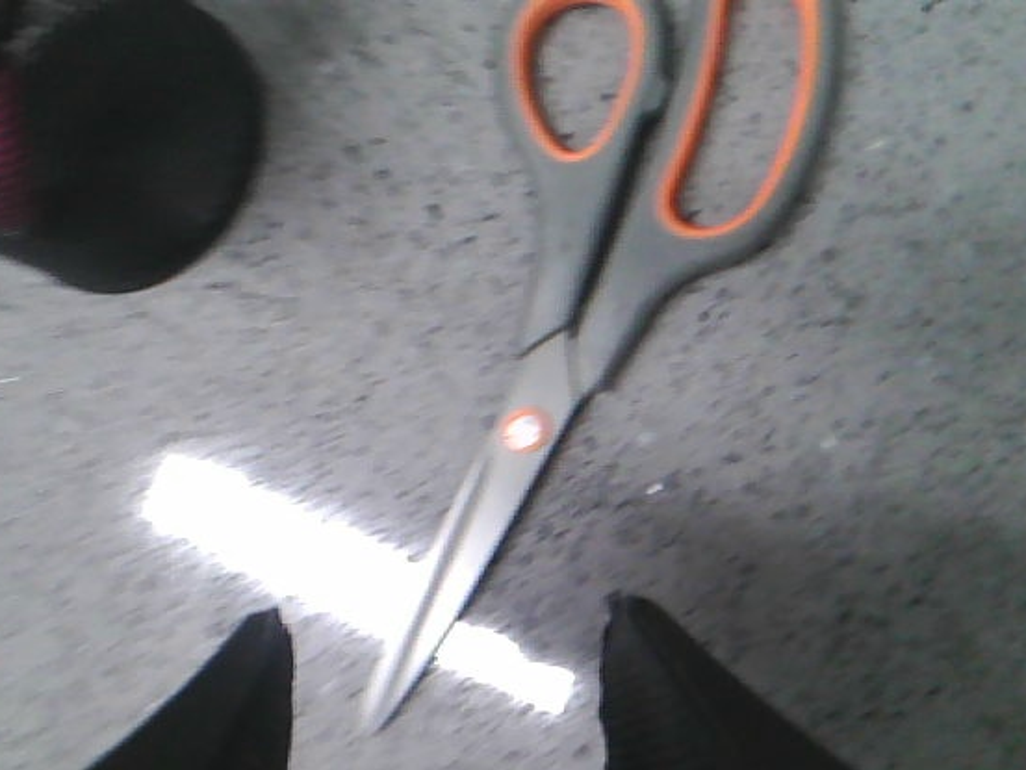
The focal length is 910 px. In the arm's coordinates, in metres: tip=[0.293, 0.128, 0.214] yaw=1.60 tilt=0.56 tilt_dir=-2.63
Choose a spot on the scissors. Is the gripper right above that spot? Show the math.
Scissors: at (620, 245)
Going straight down, the gripper lands at: (578, 614)
Gap right in the image ≈ 0.015 m
Gap up in the image ≈ 0.084 m
Image right, in the arm's axes = (cos(yaw), sin(yaw)) = (cos(1.60), sin(1.60)) = (-0.029, 1.000)
Image up, in the arm's axes = (-sin(yaw), cos(yaw)) = (-1.000, -0.029)
Move = gap right × image right + gap up × image up = 0.015 × (-0.029, 1.000) + 0.084 × (-1.000, -0.029) = (-0.084, 0.013) m
Target = tip + move = (0.293, 0.128) + (-0.084, 0.013) = (0.209, 0.141) m
Length of the move = √((-0.084)² + 0.013²) = 0.085 m
Lined up (within 0.02 m)? 0.085 ≥ 0.02, so no
